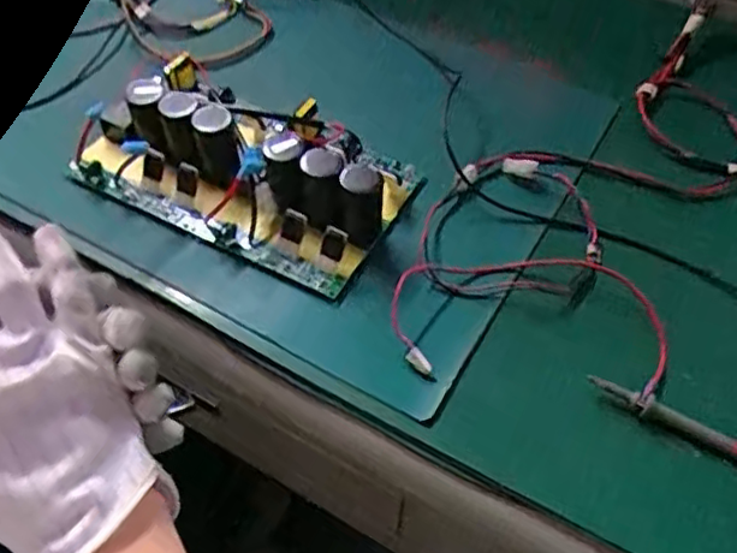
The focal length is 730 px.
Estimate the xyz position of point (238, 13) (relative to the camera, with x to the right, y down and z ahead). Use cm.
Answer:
(-13.0, -26.3, 73.0)

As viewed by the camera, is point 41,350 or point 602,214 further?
point 602,214

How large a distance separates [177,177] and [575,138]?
1.239ft

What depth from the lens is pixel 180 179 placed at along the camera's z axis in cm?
54.4

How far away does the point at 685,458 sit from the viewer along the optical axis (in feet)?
1.41

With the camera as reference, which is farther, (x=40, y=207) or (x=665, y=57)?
(x=665, y=57)

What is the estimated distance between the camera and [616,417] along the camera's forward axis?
44.3cm

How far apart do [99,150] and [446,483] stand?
1.254 ft

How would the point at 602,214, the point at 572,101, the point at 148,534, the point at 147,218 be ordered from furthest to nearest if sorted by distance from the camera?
1. the point at 572,101
2. the point at 602,214
3. the point at 147,218
4. the point at 148,534

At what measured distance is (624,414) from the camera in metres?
0.44

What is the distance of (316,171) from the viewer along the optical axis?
1.632 feet

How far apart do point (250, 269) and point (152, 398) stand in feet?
0.56

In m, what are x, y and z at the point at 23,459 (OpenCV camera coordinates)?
(-0.159, 0.085, 0.336)

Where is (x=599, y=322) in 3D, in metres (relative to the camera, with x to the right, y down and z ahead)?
(0.150, 0.030, 0.474)

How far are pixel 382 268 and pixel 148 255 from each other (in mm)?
175

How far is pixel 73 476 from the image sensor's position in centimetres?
34.3

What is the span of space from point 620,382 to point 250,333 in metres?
0.23

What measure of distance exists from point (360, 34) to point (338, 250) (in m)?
0.33

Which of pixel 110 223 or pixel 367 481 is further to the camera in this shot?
pixel 110 223

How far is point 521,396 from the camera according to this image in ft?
1.52

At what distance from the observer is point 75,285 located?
37.8cm

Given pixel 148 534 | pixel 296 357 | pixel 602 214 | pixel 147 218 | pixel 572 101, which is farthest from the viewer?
pixel 572 101

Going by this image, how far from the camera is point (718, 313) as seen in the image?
1.608 feet
